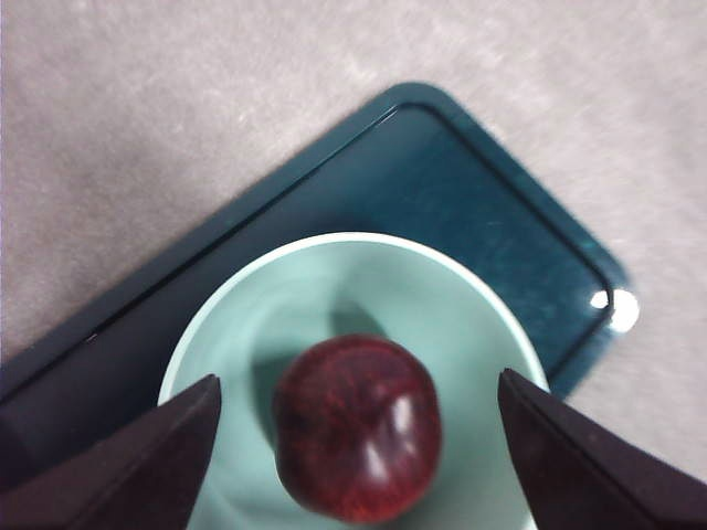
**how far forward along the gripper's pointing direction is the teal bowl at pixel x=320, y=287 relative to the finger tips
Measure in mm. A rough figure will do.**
Close to 85 mm.

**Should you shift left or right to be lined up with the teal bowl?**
That's left.

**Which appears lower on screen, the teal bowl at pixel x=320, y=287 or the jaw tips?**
In the image, the jaw tips appear lower than the teal bowl at pixel x=320, y=287.

